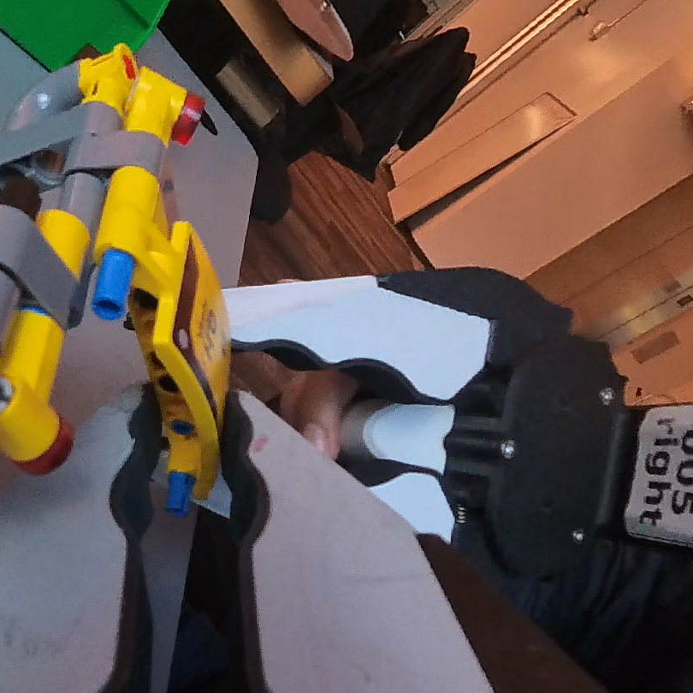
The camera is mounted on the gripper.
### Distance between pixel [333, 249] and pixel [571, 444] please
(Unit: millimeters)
3747 millimeters

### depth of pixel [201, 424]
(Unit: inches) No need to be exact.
5 inches

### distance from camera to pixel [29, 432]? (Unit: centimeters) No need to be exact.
7 centimeters

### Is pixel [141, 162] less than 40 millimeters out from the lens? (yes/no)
no

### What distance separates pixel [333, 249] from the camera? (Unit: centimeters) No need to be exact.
393 centimeters

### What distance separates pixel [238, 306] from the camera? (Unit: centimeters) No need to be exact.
17 centimeters

